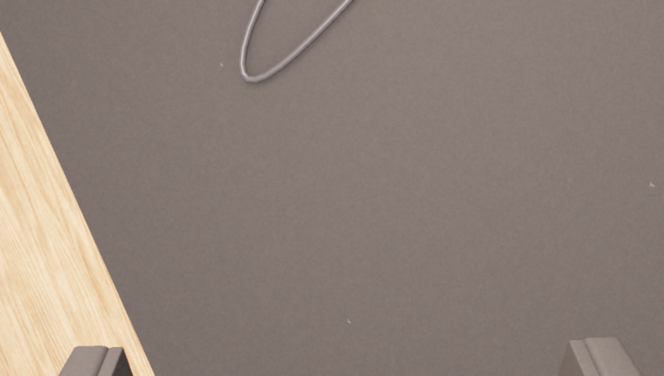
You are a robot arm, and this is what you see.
Query: How far must the arm move sideways so the gripper is aligned with the surface at <96, 126> in mm? Tell me briefly.
Result: Relative to the jaws, the side-to-side position of the surface at <96, 126> is 172 millimetres left.
Query: For alignment with the surface at <617, 168>, is a left correction of the hand required?
Result: no
Query: Tell me whether the jaws would still fall short of the surface at <617, 168> once pushed 130 millimetres along their axis.
Result: yes
Query: How far are you from the surface at <405, 80>? Measure from the fingertips. (Unit: mm) Tell me briefly.
Result: The surface at <405, 80> lies roughly 243 millimetres from the fingertips.
Query: If the gripper moves 600 millimetres in the direction it points, is it still short of the surface at <96, 126>, or not?
Result: no
